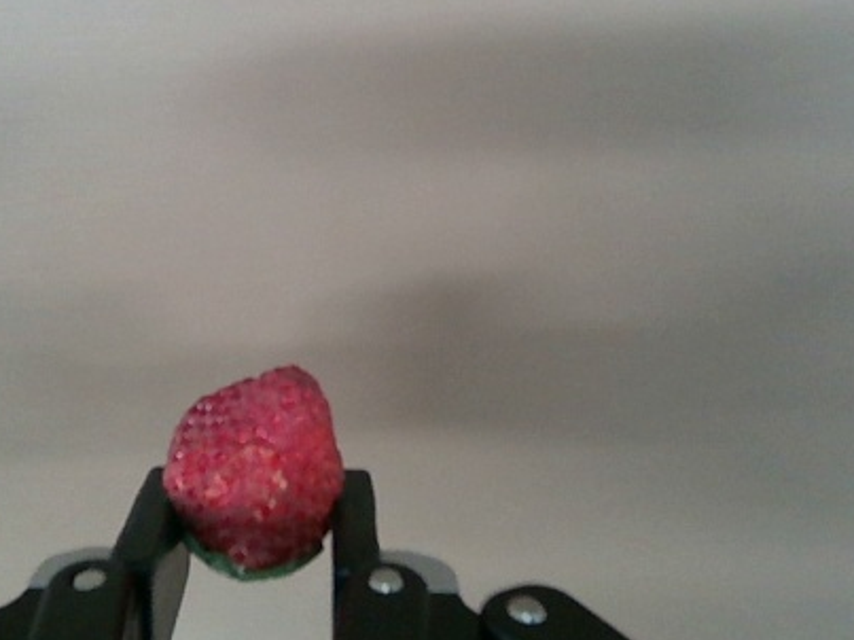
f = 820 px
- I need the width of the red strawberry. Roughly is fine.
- 30 millimetres
